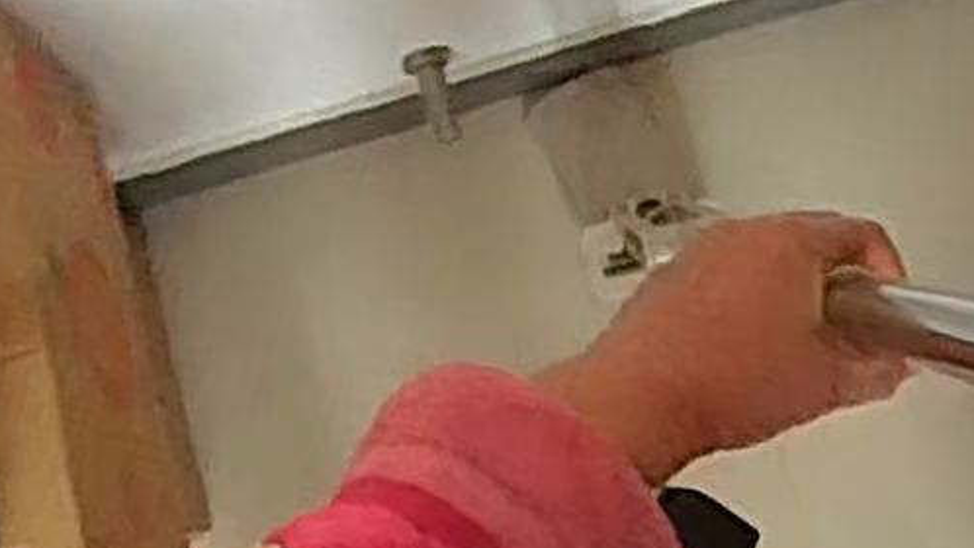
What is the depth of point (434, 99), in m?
1.18
